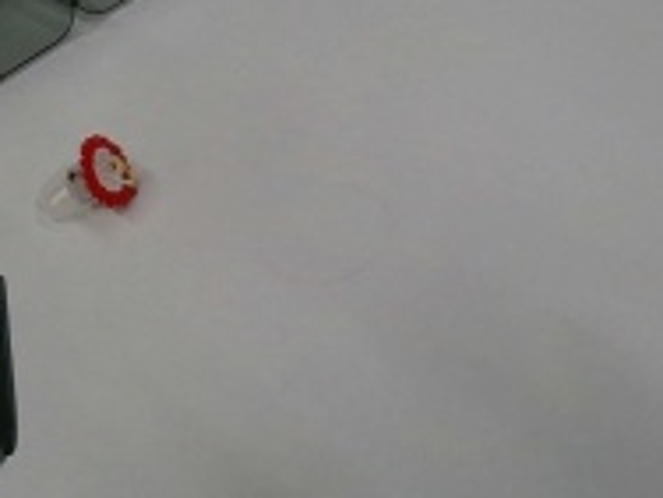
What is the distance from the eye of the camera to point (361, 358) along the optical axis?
0.19 meters

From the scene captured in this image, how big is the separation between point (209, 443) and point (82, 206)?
4.06 inches

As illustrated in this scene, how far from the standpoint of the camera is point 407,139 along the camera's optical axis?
240 mm

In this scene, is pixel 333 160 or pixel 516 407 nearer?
pixel 516 407

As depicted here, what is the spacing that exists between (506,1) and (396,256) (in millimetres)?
120

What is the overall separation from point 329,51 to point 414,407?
14.8 cm

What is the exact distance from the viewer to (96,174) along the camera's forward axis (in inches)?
9.19

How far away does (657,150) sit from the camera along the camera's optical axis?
8.54 inches

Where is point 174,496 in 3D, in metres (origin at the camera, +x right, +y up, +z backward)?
(-0.037, -0.057, -0.177)

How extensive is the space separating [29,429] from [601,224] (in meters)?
0.16

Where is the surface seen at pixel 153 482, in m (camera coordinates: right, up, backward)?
(-0.042, -0.055, -0.180)

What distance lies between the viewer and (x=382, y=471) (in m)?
0.17

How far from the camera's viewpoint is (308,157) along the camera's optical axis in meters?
0.24

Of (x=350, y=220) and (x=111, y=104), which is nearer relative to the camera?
(x=350, y=220)

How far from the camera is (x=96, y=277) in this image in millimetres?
227

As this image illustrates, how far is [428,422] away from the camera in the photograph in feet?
0.58

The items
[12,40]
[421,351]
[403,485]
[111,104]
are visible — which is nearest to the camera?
[403,485]
